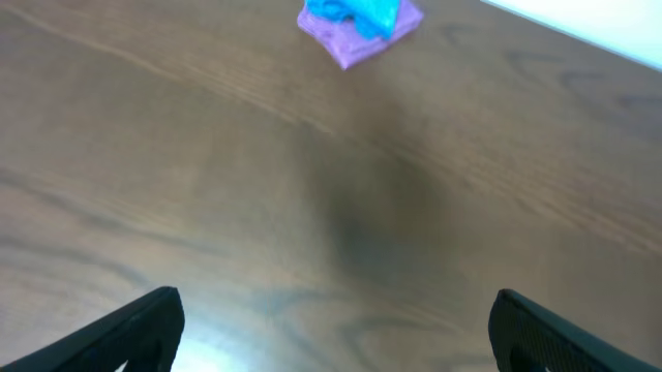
camera depth of the point at <405, 119>: 462 mm
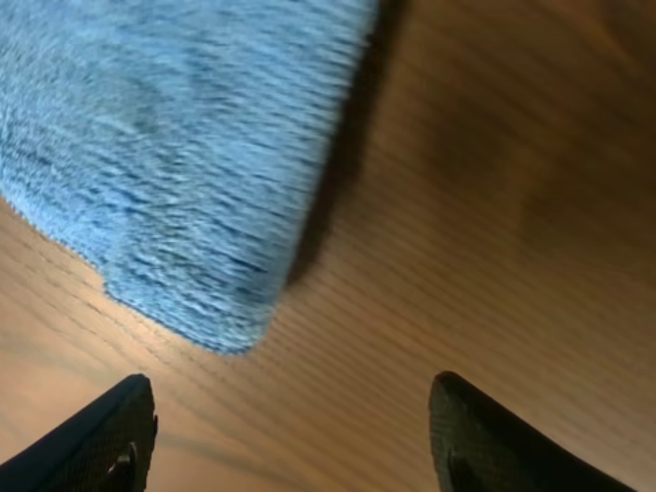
camera depth of the point at <611, 111>: 114 mm
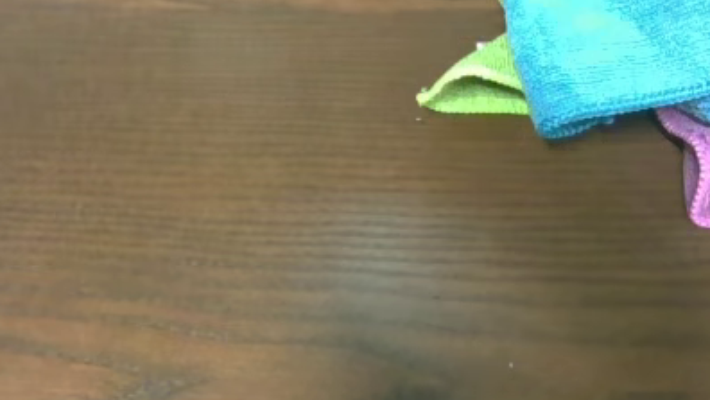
camera depth of the point at <630, 269>: 206 mm
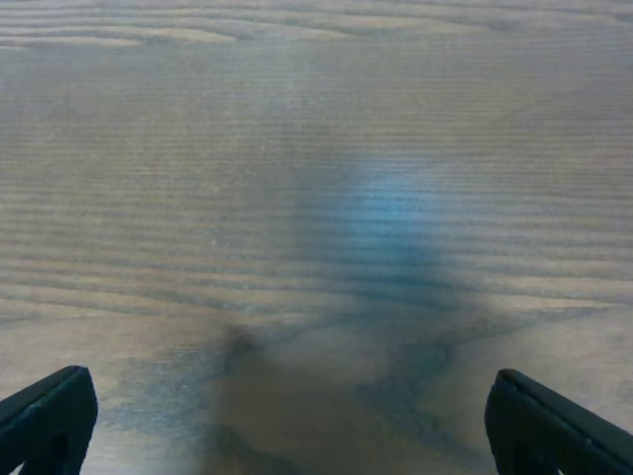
camera depth of the point at <44, 265>: 193 mm
